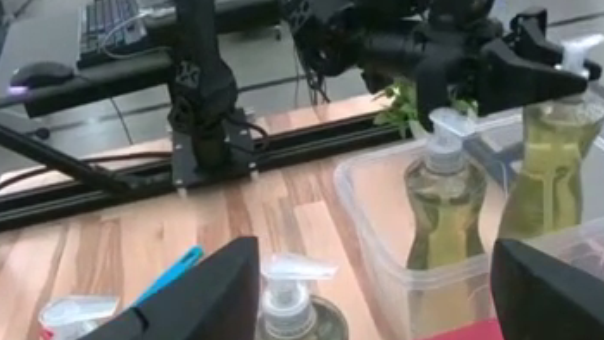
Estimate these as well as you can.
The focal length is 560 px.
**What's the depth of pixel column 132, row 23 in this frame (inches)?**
About 47.0 inches.

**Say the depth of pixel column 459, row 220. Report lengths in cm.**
About 42.9 centimeters.

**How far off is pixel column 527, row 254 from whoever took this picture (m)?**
About 0.095 meters.

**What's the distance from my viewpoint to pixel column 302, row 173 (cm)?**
About 80.4 centimeters.

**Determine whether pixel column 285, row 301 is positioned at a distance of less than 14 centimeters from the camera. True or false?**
False.

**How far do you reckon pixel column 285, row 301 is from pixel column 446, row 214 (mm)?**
About 179 millimeters.

